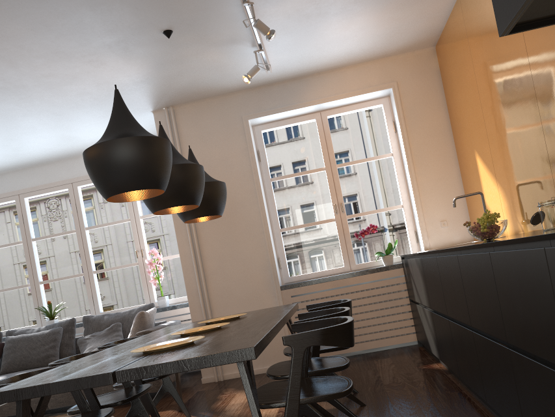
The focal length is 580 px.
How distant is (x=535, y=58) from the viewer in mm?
3381

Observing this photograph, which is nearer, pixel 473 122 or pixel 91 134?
pixel 473 122

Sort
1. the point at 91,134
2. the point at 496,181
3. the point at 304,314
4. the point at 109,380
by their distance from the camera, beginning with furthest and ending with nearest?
the point at 91,134, the point at 496,181, the point at 304,314, the point at 109,380

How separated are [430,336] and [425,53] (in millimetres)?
2769

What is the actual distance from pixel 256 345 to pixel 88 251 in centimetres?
519

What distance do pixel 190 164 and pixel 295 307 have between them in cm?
144

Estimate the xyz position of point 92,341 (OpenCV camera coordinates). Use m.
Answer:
(-1.91, 1.36, 5.82)

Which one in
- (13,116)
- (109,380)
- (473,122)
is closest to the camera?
(109,380)

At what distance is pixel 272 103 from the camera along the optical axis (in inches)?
229

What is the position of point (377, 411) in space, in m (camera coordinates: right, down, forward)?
(0.61, 1.22, 3.39)

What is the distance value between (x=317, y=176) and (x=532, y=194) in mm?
53546

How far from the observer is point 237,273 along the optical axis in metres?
5.68

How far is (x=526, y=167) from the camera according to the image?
3799 millimetres

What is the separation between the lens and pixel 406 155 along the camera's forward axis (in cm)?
562

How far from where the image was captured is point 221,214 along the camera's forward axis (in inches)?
161

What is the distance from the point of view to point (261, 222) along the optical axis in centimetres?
570

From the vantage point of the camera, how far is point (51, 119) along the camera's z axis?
558 cm

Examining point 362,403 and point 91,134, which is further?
point 91,134

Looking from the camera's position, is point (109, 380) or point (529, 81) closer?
point (109, 380)

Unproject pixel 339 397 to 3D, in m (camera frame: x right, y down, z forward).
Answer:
(0.26, 0.78, 2.33)

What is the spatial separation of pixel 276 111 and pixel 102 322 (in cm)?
288

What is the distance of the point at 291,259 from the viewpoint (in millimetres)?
56728

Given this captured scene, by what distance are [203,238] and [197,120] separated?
1.18m
